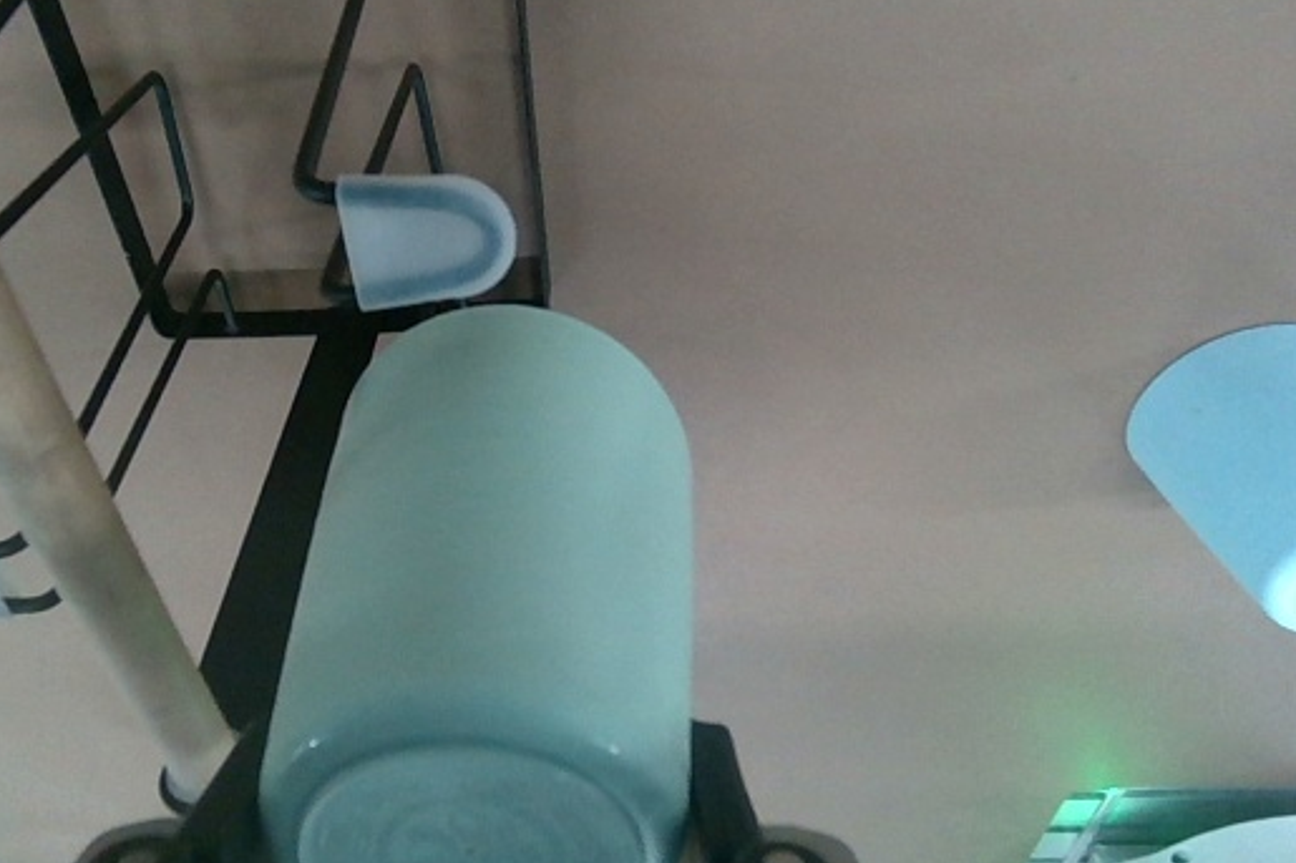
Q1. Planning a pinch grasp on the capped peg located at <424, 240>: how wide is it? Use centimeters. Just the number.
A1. 2.4

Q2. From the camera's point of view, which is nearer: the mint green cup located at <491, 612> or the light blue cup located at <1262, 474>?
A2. mint green cup

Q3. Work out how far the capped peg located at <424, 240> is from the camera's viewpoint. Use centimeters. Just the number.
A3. 13.9

